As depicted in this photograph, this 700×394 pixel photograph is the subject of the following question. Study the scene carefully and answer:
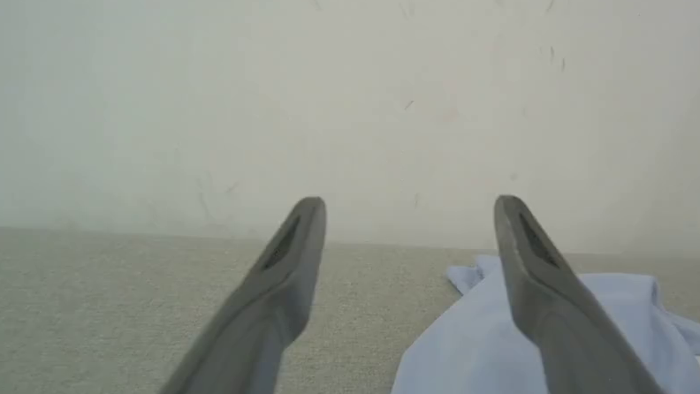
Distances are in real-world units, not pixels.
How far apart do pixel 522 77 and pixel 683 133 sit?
0.26 m

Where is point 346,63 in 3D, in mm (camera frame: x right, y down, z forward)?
(-5, -150, 487)

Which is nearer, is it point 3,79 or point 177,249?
point 177,249

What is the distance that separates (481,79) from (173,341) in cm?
39.5

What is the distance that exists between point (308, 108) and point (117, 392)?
32.8 centimetres

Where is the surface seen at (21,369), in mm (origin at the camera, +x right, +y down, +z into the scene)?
(-187, 98, 288)

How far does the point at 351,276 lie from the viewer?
1.303 ft

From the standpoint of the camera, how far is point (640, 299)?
0.24 m

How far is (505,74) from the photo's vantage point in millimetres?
489

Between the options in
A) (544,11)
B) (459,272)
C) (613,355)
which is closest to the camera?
(613,355)

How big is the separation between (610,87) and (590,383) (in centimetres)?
54.6

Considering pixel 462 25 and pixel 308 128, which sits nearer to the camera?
pixel 462 25

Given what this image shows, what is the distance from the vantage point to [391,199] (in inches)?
22.47

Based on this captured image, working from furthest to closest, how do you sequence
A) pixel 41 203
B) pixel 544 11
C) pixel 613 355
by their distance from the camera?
pixel 41 203, pixel 544 11, pixel 613 355

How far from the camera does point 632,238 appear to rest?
604 millimetres

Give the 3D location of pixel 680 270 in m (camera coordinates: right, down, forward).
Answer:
(0.375, 0.089, 0.451)

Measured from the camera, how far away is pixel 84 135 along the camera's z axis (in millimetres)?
533

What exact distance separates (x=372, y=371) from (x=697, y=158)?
55.8cm

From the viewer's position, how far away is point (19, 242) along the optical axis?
42.5 cm

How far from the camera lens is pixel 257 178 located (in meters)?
0.56

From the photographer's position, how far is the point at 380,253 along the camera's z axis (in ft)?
1.45

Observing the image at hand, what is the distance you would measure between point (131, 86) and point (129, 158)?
87 mm

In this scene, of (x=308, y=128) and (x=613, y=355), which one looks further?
(x=308, y=128)
